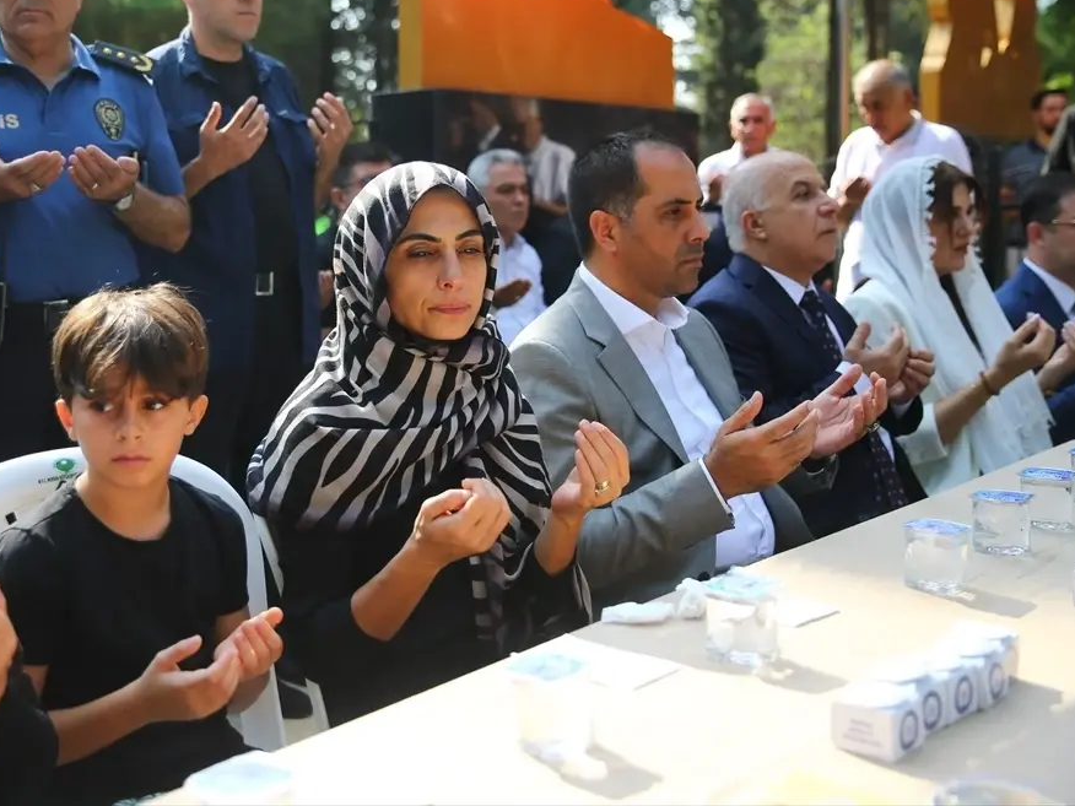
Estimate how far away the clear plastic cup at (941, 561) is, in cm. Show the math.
Opposite edges: (937, 519), (937, 594)
Actual size ≈ 11.5 cm
Size in pixels = 594 − 519 = 75 px
Focal length ≈ 1330 px
Distance = focal length × actual size ÷ size in pixels = 1330 × 11.5 ÷ 75 = 203.9 cm
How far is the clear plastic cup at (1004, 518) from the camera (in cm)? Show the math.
Opposite edges: (1000, 489), (1000, 555)
Actual size ≈ 11.2 cm
Size in pixels = 555 − 489 = 66 px
Distance = focal length × actual size ÷ size in pixels = 1330 × 11.2 ÷ 66 = 225.7 cm
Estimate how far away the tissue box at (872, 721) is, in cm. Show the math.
Opposite edges: (830, 721), (923, 721)
Actual size ≈ 10.0 cm
Size in pixels = 923 − 830 = 93 px
Distance = focal length × actual size ÷ size in pixels = 1330 × 10.0 ÷ 93 = 143.0 cm
